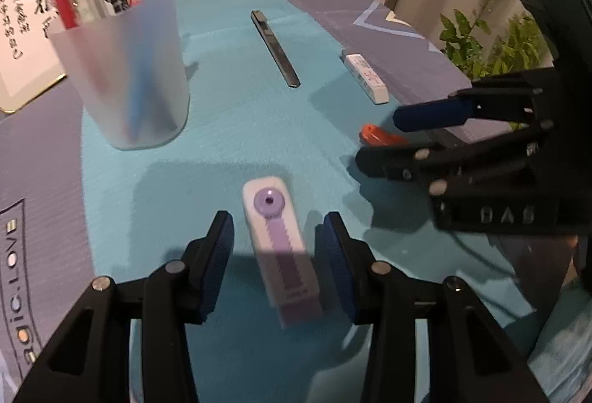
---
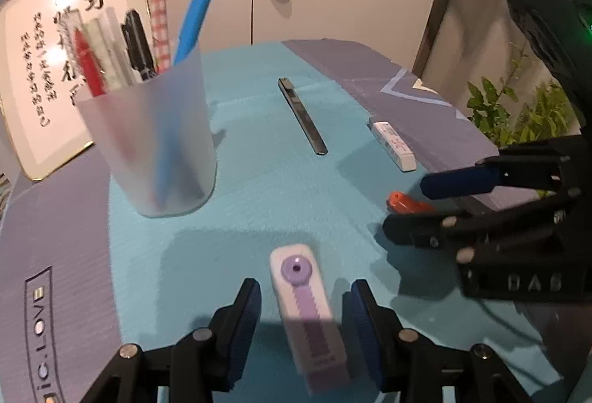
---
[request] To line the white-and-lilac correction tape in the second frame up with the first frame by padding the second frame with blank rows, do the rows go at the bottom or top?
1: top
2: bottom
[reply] 2
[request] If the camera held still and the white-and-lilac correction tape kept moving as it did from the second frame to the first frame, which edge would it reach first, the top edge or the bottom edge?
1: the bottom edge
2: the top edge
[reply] 2
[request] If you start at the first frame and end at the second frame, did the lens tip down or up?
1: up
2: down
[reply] 1
